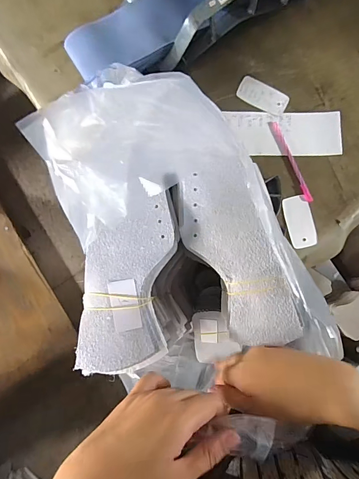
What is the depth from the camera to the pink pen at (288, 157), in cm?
65.7
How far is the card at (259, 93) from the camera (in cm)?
67.2
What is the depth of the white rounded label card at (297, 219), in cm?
64.9
